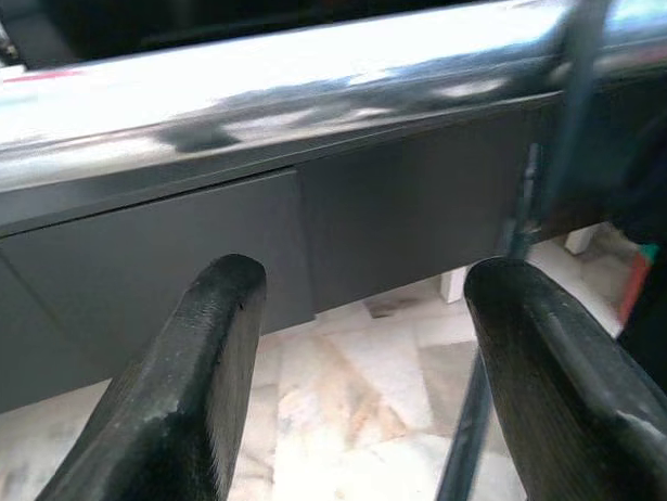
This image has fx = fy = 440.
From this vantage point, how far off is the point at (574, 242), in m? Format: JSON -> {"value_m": 1.179}
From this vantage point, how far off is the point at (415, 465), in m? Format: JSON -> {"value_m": 0.825}
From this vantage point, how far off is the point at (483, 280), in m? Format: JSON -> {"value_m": 0.091}
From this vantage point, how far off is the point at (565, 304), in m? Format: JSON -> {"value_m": 0.073}
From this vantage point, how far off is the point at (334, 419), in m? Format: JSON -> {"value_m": 0.899}
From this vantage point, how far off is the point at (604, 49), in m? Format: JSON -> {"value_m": 0.108}
